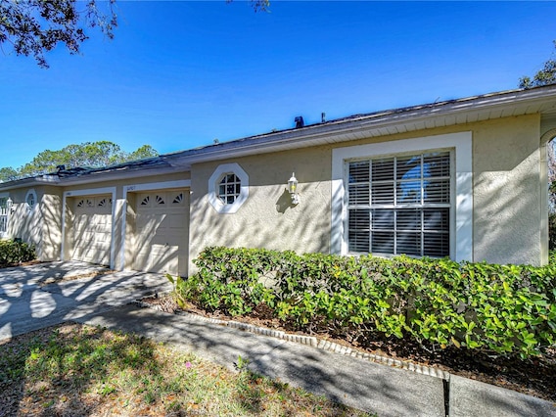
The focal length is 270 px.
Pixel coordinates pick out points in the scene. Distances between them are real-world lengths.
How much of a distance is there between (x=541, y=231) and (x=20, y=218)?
56.1ft

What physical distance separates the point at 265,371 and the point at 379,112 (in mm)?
4468

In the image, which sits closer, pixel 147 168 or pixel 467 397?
pixel 467 397

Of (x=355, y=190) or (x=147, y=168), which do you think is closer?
(x=355, y=190)

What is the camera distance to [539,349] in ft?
10.7

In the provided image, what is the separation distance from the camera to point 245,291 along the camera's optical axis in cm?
497

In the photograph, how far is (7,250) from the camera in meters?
9.87

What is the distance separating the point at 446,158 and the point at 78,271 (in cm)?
1080

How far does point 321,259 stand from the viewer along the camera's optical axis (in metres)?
4.37

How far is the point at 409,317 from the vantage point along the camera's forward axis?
4060 millimetres

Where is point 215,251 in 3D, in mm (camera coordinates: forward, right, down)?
(5501, -1296, 874)

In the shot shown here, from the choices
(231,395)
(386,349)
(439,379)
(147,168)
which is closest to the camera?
(231,395)

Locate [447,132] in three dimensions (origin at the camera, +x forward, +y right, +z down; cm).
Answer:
(433, 264, -119)

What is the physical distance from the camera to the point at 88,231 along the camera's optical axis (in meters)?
10.5

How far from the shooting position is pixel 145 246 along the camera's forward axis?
890cm

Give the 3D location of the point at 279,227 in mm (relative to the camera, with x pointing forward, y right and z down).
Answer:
(5714, 15, 400)

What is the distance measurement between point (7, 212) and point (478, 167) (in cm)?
1783

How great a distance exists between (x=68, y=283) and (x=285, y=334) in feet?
22.8

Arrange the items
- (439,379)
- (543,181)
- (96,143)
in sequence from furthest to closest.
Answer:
(96,143) > (543,181) > (439,379)

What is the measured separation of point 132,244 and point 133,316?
489cm

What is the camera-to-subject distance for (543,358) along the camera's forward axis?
3.64m

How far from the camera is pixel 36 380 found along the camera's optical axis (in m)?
2.88

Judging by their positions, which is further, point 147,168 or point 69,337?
point 147,168
